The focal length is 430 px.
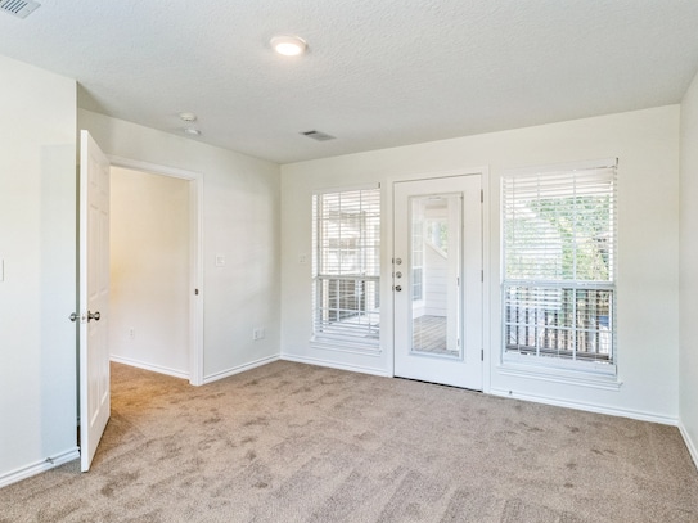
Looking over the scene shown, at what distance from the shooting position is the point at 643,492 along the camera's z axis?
233cm

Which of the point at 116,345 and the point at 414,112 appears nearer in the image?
the point at 414,112

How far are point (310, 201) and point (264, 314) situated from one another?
1.43 metres

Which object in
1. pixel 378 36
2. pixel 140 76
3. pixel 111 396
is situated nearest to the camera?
pixel 378 36

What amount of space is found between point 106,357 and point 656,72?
4.13 metres

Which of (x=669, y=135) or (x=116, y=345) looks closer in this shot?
(x=669, y=135)

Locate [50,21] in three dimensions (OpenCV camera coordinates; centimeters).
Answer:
(-143, -115, 200)

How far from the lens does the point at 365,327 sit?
4693 mm

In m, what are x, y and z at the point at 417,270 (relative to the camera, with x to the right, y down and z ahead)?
(0.69, 0.09, 4.38)

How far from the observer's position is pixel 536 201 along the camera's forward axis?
3715mm

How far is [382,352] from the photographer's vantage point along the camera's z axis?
457 cm

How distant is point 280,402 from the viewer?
12.0 feet

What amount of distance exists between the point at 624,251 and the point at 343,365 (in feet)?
9.51

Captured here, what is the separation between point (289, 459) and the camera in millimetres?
2664

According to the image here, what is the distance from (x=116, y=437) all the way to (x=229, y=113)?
2.50m

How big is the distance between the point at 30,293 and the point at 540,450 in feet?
10.8

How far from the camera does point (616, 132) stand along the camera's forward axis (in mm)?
3399

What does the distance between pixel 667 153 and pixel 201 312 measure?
416 cm

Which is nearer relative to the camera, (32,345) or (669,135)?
(32,345)

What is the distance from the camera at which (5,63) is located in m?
2.36

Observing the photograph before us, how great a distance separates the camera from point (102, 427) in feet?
9.58

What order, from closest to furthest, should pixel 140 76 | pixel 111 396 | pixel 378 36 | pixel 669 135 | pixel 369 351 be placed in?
pixel 378 36, pixel 140 76, pixel 669 135, pixel 111 396, pixel 369 351

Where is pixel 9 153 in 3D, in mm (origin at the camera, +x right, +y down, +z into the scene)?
(-1918, -610, 2368)
